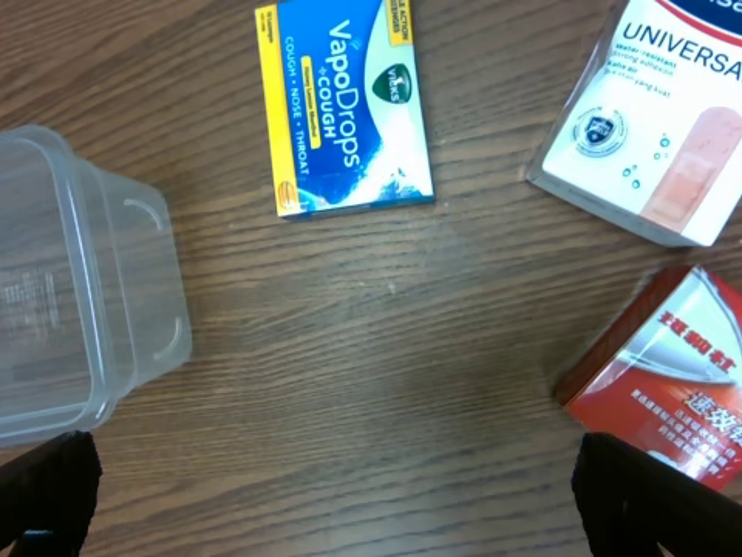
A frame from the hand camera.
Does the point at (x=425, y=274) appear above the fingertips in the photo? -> yes
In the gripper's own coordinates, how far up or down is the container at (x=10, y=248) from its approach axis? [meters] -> down by 0.049 m
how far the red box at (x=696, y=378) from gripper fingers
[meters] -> around 0.201 m
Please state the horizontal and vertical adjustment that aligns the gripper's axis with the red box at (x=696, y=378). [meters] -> right by 0.159 m, then down by 0.059 m
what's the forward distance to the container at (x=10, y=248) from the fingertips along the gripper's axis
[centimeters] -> around 23.4 cm
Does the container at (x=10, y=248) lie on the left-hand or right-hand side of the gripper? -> left
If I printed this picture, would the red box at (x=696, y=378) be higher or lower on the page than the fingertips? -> higher
